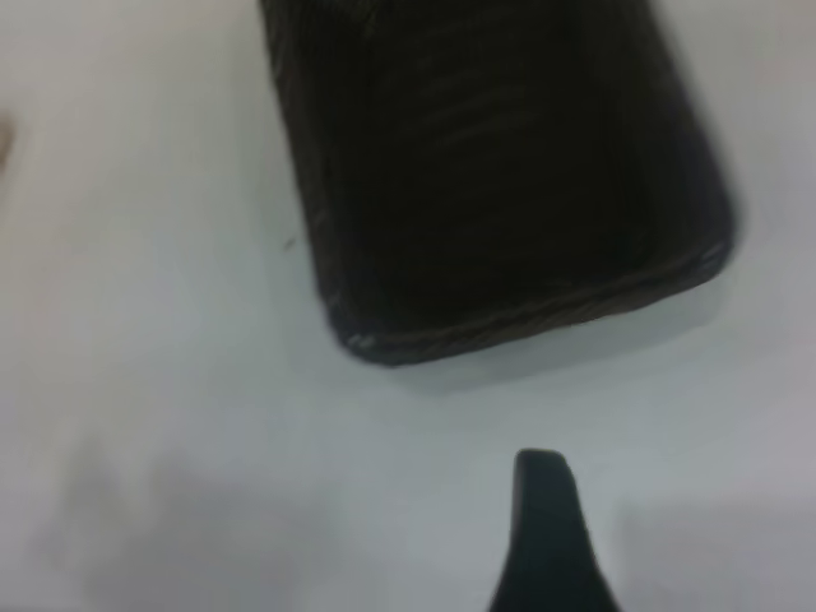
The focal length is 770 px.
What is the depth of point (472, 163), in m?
0.456
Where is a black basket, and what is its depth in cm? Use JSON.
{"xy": [497, 165], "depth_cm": 45.3}
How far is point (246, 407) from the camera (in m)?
0.470
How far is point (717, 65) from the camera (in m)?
0.459
